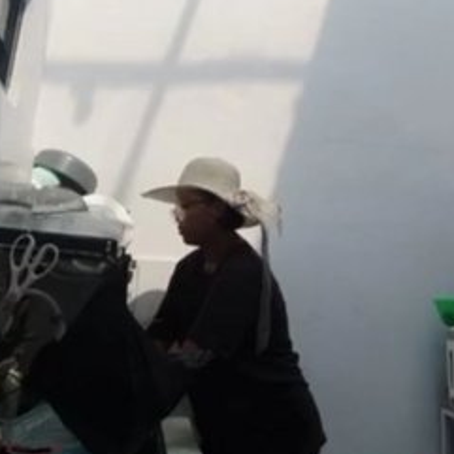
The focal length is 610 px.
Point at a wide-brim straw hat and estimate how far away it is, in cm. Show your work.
Pixel: (221, 189)
Endpoints: (147, 191), (279, 211)
Span in pixels = sqrt((279 - 147)**2 + (211 - 191)**2) = 134 px
Real span ~ 36.9 cm
Distance = focal length * real span / span in pixels = 610 * 36.9 / 134 = 168.0 cm
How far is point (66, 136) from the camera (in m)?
2.117
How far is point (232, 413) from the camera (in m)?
1.559
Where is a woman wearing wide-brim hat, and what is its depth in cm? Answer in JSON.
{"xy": [238, 345], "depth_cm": 148.8}
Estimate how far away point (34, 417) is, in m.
1.191
